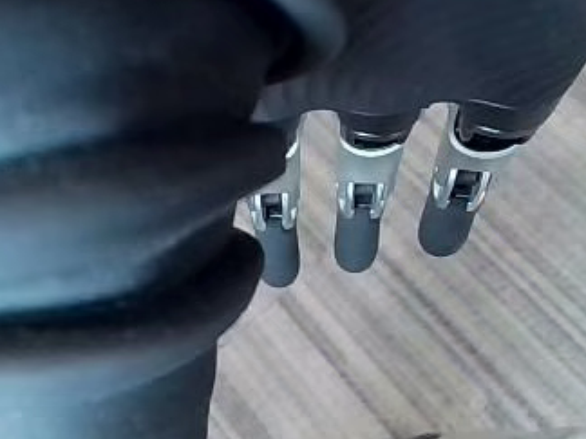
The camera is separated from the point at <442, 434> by 49.6 centimetres.
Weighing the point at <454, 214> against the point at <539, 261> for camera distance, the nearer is the point at <454, 214>.
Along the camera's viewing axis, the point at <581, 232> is 53.2 centimetres out.
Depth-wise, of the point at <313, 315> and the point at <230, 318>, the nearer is the point at <230, 318>.
